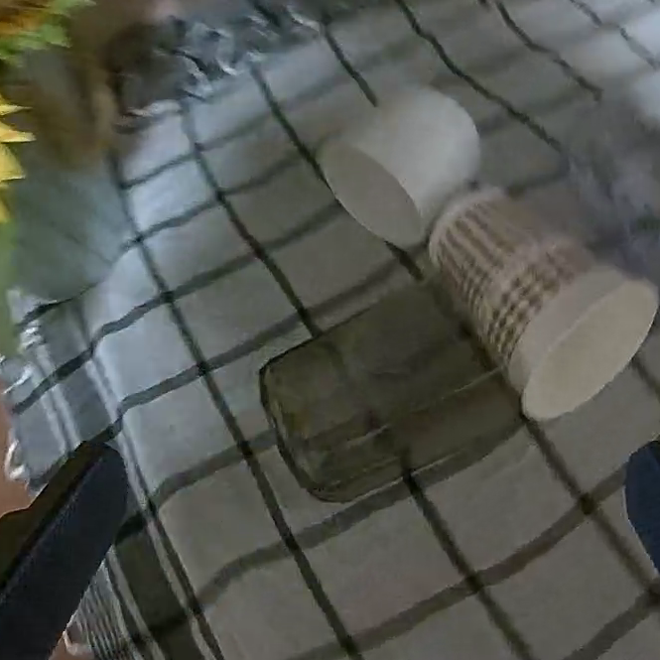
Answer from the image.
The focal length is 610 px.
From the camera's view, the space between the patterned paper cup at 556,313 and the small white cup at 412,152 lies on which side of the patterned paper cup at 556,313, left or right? left
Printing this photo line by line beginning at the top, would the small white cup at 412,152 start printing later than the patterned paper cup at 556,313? no
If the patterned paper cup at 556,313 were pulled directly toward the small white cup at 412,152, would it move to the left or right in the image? left
